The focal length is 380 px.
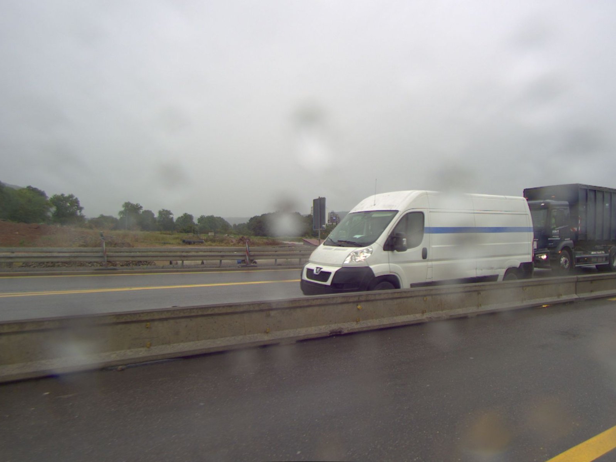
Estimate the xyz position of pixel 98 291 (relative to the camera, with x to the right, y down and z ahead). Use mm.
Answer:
(-5076, 1416, 9224)

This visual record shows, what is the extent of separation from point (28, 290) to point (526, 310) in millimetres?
11484

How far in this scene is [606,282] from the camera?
10.1 m

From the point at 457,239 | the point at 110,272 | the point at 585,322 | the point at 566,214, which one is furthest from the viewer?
the point at 566,214

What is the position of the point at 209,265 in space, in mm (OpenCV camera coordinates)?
(-4301, 1433, 16605)

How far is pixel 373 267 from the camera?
737cm

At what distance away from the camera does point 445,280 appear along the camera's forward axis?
750 centimetres

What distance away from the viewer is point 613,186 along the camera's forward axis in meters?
18.3

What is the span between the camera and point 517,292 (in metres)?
8.10

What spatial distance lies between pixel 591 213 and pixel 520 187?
11.2m

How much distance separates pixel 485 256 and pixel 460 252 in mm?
870

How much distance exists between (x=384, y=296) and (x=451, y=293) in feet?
5.43

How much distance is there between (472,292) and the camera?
7.37m

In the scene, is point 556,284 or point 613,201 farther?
point 613,201

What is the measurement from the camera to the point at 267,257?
20999mm

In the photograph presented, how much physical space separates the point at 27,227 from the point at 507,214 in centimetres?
7962

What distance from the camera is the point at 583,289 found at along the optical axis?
31.2 ft

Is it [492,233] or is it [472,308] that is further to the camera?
[492,233]

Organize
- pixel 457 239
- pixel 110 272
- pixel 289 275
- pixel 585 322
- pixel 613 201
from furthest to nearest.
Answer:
pixel 613 201 > pixel 110 272 > pixel 289 275 > pixel 457 239 > pixel 585 322

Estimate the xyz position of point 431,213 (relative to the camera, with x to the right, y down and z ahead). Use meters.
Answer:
(2.65, -0.36, 8.11)

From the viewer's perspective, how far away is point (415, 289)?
6565 mm

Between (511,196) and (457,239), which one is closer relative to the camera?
(457,239)

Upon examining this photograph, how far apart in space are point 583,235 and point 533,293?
36.0 ft
